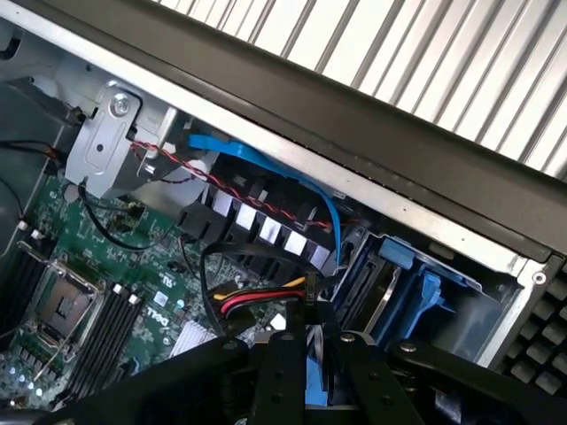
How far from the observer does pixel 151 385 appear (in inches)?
3.19

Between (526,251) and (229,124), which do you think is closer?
(526,251)

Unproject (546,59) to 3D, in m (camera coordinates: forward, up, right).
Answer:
(0.303, 0.138, 0.231)

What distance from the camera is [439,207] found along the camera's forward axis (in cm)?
15.5

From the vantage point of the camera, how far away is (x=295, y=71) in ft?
0.565

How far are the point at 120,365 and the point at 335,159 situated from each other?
0.331m

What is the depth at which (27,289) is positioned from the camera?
1.272 ft

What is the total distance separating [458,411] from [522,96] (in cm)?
32.0

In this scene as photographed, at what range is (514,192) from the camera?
0.485 ft

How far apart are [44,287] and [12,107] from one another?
194mm

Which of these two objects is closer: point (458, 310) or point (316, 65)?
point (458, 310)

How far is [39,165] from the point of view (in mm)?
377

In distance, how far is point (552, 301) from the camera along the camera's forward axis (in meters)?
0.266

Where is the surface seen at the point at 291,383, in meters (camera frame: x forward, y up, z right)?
(0.079, -0.038, 0.002)

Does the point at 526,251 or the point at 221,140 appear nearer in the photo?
the point at 526,251

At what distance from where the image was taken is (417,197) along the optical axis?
157 millimetres

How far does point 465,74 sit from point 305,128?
9.27 inches

